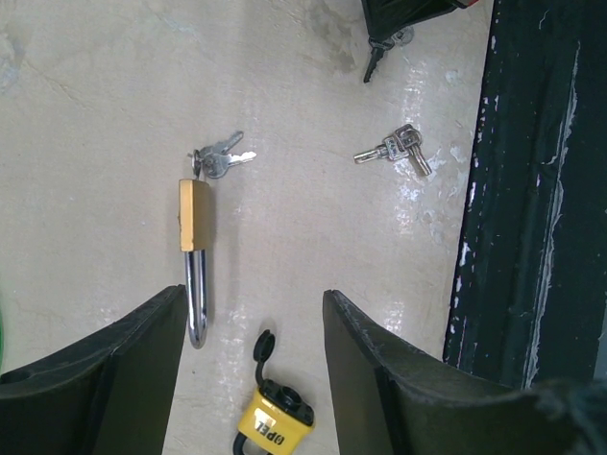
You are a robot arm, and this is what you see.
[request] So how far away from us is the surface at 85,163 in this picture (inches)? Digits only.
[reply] 11.8
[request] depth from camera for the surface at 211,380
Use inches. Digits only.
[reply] 12.2
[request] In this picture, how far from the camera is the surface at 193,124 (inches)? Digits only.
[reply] 12.0
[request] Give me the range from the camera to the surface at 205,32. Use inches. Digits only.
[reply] 12.0
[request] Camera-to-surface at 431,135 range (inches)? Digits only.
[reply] 12.5
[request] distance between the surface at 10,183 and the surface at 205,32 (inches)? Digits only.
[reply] 7.4
